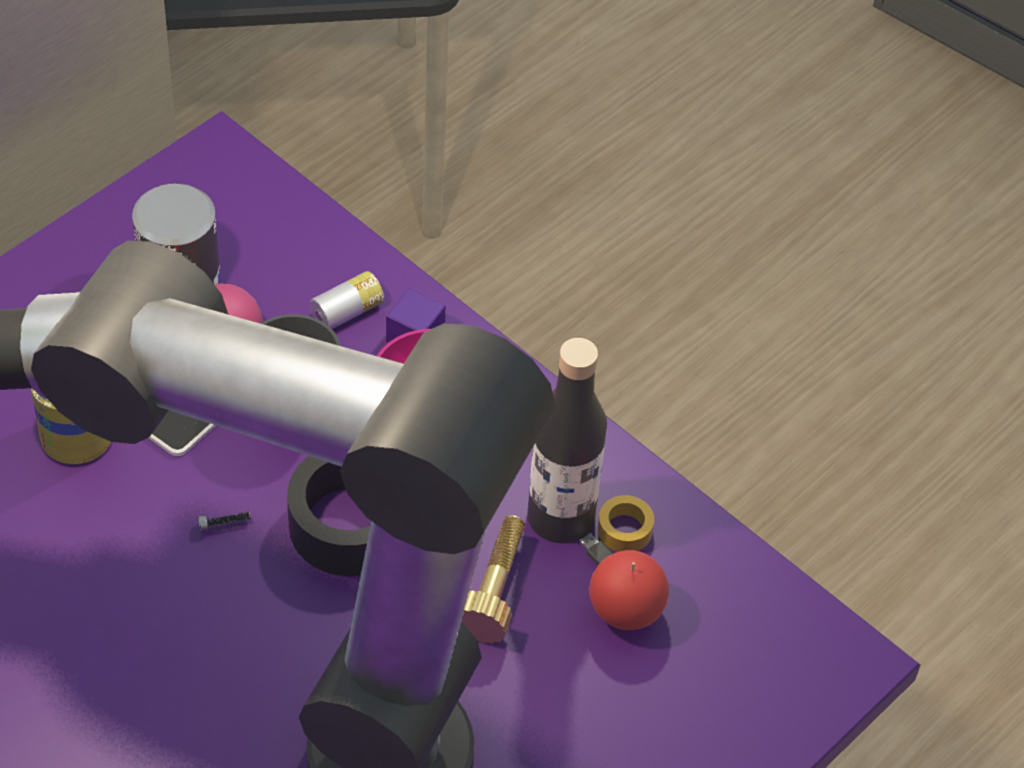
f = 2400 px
Looking from the camera, how much further away is the point at column 726, row 246 than the plug at column 595, row 548?
Approximately 1.32 metres.
How far back from the lens is the battery at column 347, row 300?
Approximately 2.21 metres.
Give me the direct distance from the plug at column 595, row 548 to the bottle at column 569, row 451.
Approximately 0.13 metres.
Is the bottle at column 569, row 451 located more distant from the camera compared to the point at column 1000, row 585?
No.
depth from camera for the point at column 682, row 125
Approximately 3.54 metres.
